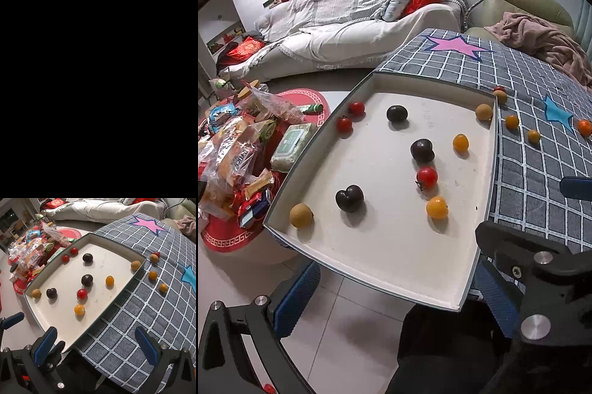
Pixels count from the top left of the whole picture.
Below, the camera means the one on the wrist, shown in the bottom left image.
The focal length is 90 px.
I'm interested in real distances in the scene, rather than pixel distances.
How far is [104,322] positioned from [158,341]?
0.436ft

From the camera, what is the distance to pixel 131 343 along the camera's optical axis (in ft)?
0.54

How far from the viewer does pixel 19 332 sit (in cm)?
77.3

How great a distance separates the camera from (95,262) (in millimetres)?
245

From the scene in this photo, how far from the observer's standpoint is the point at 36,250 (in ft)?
1.52

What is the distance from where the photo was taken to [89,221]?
4.156 feet

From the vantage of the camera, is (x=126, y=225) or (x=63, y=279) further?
(x=126, y=225)

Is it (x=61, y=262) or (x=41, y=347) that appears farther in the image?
(x=61, y=262)

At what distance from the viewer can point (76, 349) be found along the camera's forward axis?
0.17 meters

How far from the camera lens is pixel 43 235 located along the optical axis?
2.055 feet

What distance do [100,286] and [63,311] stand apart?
0.10 meters

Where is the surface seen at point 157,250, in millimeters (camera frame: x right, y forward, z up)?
(204, 243, 160)

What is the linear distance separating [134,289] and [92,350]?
0.16 m

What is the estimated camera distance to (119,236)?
11.27 inches

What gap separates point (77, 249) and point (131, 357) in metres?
0.32

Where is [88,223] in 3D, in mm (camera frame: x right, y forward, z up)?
(-165, 1263, 1276)
